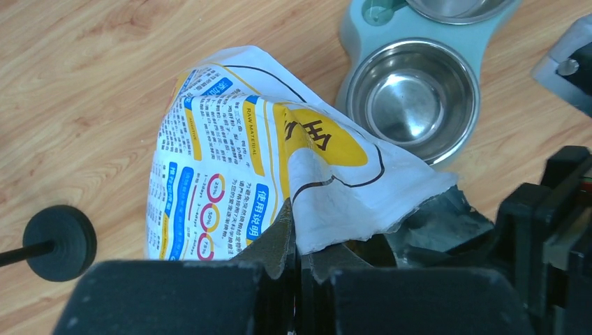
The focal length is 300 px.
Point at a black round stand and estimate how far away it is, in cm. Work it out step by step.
Pixel: (58, 250)
Opposite edges: (34, 271), (84, 215)
Size in the image = √((84 − 34)² + (271 − 215)²) = 75 px
Physical size ≈ 10.8 cm
Depth = focal length × physical size ÷ size in the image = 300 × 10.8 ÷ 75 = 43.2 cm
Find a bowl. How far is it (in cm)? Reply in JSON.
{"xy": [412, 99], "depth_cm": 34.8}
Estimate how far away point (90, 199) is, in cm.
42.9
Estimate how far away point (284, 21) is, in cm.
38.1
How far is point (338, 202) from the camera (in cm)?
11.8
